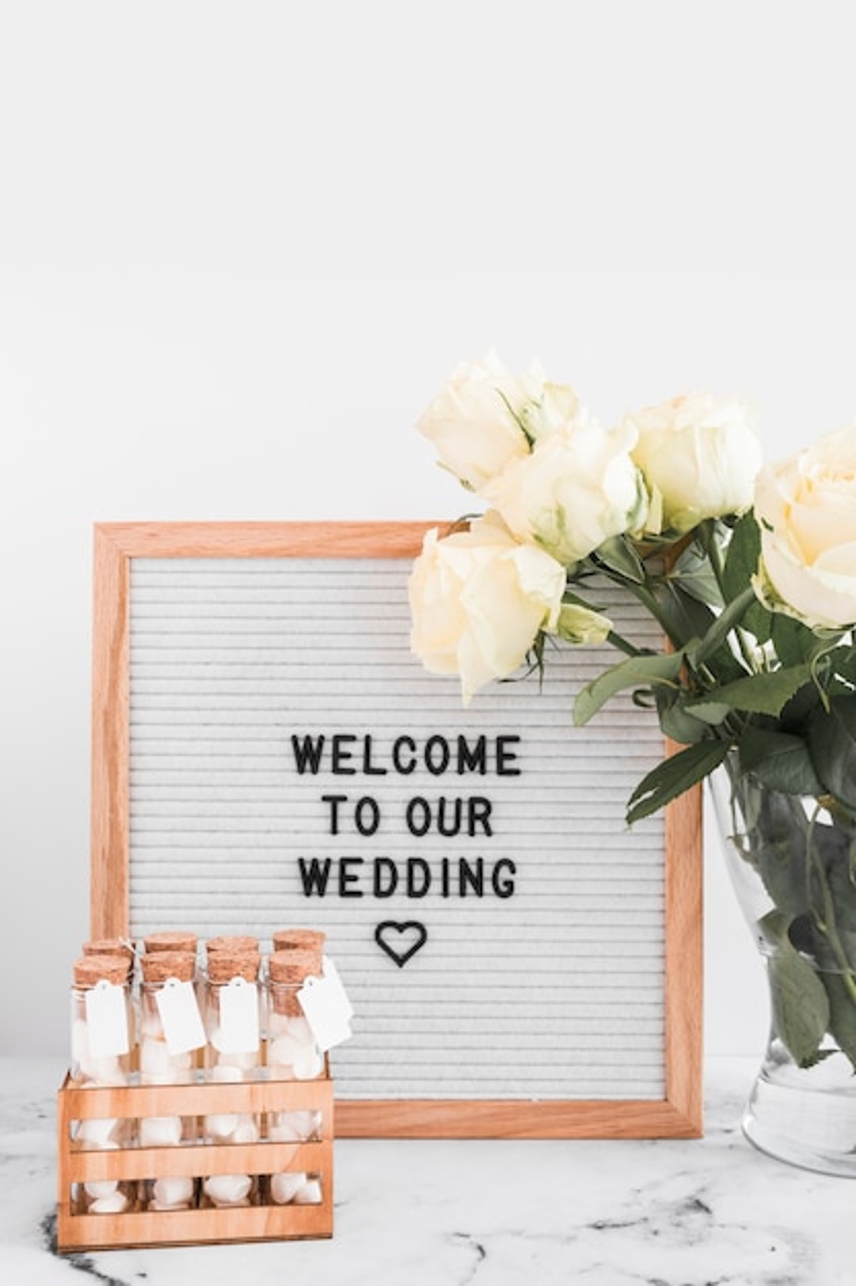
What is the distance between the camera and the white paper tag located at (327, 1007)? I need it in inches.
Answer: 38.5
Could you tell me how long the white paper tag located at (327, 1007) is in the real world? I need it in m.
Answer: 0.042
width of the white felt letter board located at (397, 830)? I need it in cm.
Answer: 24.7
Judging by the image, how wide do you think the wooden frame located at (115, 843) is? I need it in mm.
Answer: 259
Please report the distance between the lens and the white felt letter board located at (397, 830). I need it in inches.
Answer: 42.8
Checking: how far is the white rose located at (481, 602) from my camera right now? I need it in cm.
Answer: 98.7
